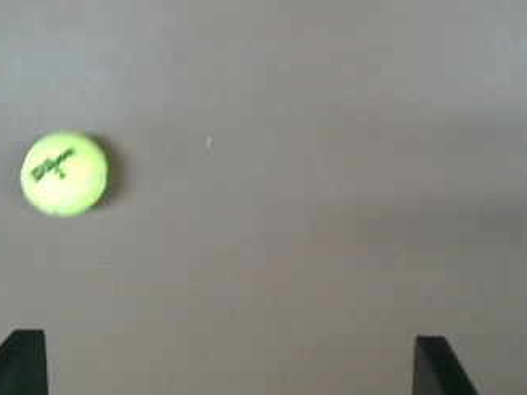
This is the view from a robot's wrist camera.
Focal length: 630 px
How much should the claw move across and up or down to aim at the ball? 15.5 centimetres to the left, 0.1 centimetres up
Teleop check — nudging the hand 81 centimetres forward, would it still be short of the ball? no
